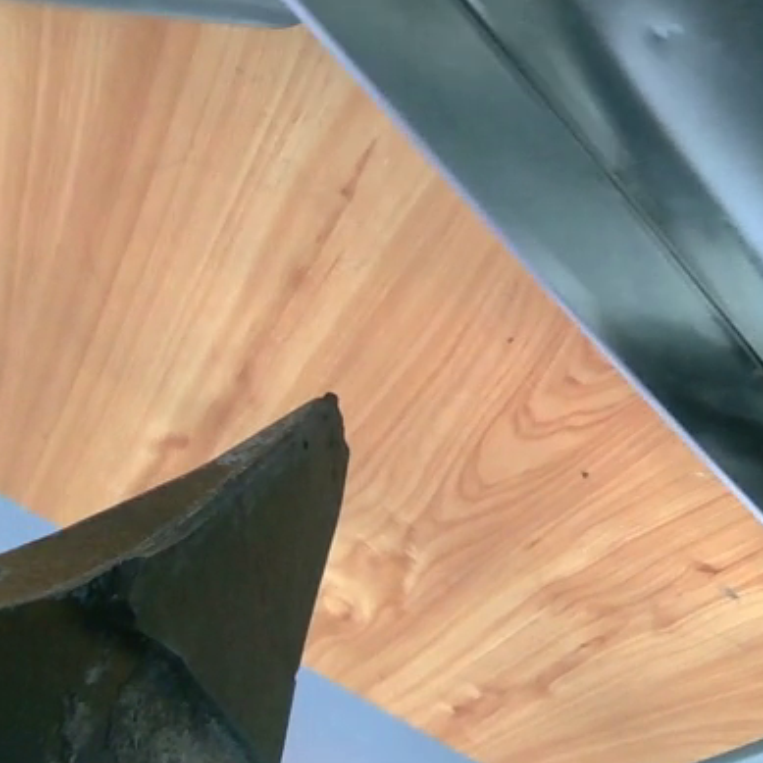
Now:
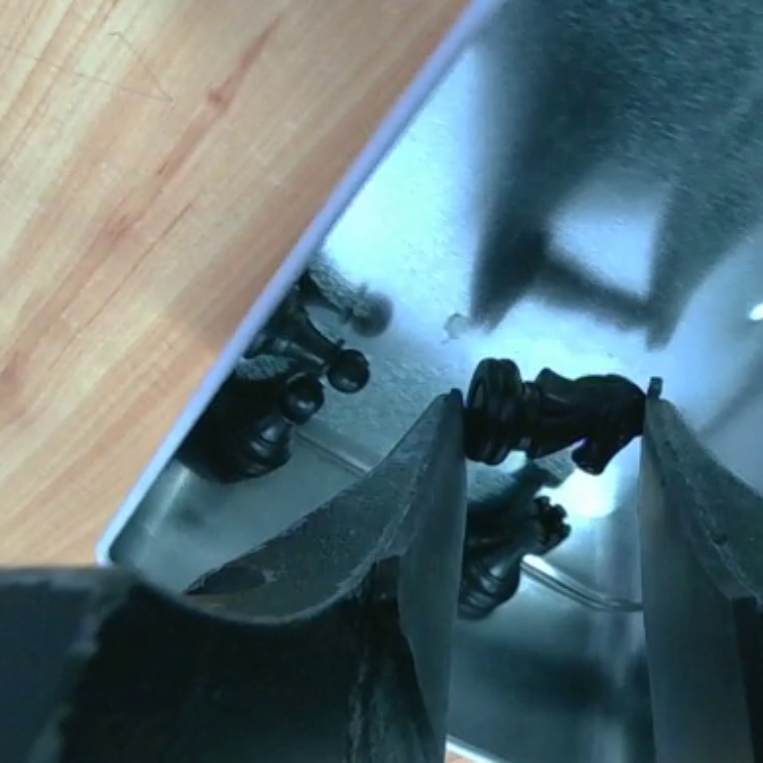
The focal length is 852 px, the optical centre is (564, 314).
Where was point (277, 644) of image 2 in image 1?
on the gripper
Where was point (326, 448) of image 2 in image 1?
hidden
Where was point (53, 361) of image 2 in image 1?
[269, 364]
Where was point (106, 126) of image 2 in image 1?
[285, 214]
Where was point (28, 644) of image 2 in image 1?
on the gripper
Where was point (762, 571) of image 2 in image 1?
on the gripper
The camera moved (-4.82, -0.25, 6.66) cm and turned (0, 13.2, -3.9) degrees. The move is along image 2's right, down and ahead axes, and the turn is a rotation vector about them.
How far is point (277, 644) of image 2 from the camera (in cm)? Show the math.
Match in image 1: it moves with the camera, so can't triangulate
Depth: about 3.2 cm
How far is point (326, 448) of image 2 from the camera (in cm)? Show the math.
Match in image 1: hidden, so can't triangulate
Depth: about 18.1 cm
